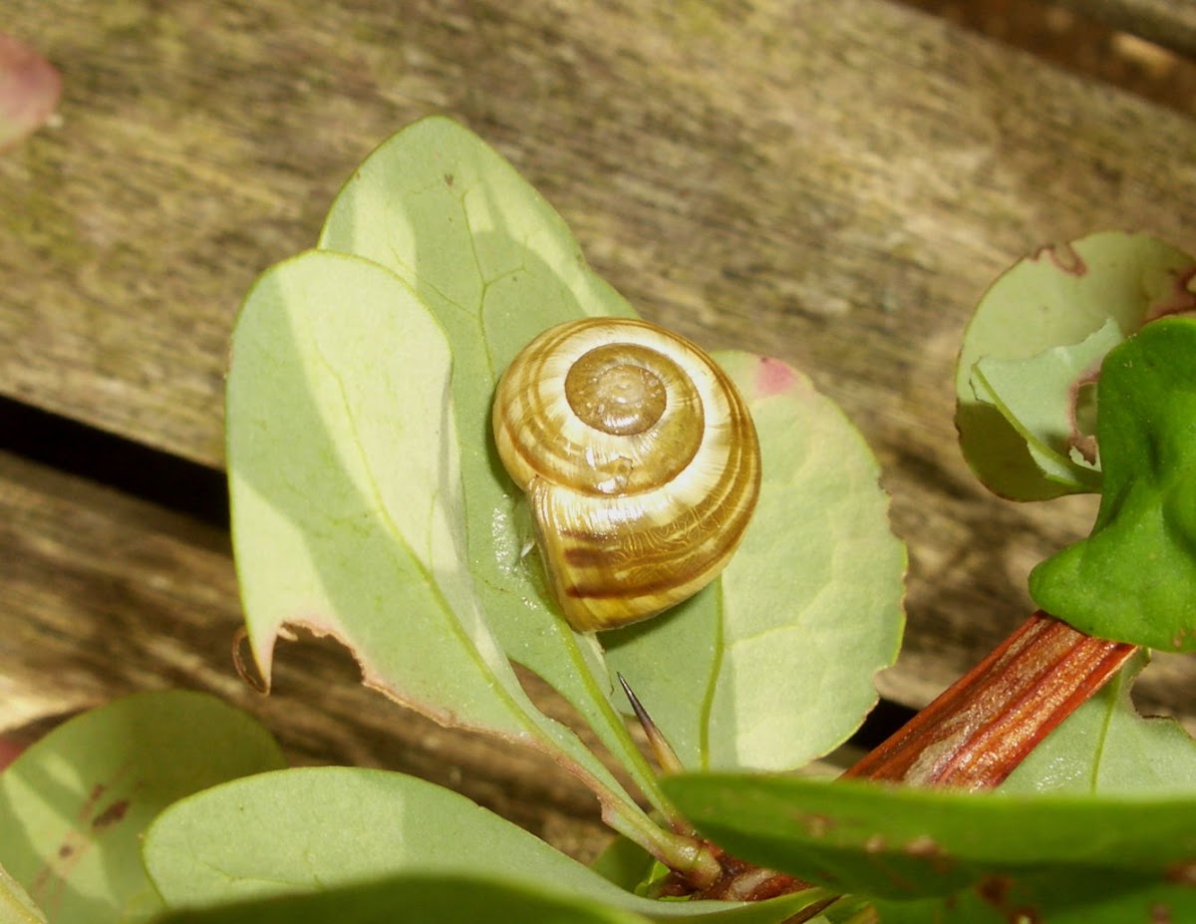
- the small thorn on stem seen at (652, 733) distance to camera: 101 mm.
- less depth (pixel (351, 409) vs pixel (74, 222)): Pixel (351, 409).
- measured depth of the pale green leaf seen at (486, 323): 105 mm.
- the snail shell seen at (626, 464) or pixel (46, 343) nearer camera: The snail shell seen at (626, 464).
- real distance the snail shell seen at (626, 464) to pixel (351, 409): 26 mm.
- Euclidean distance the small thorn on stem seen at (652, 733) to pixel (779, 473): 20 mm.
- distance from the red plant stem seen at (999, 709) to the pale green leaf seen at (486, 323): 38 mm.
